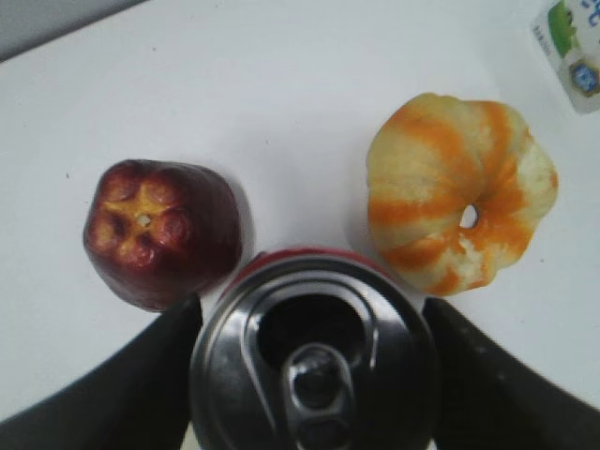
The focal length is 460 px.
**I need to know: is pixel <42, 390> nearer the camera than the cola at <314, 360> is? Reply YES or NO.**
NO

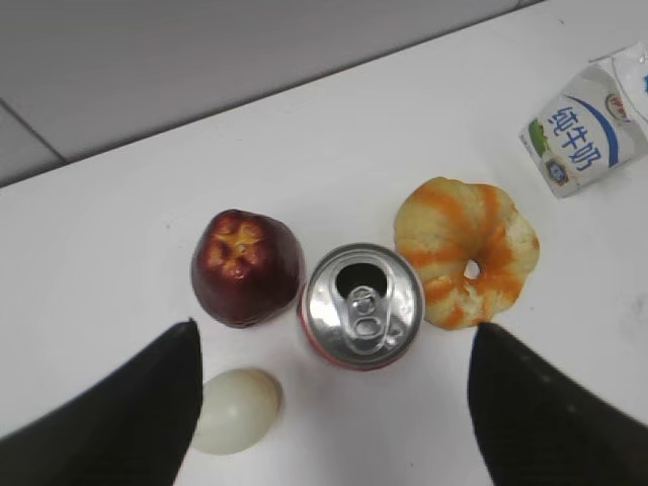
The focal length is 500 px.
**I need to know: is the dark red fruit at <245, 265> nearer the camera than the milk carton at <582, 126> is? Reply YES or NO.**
YES

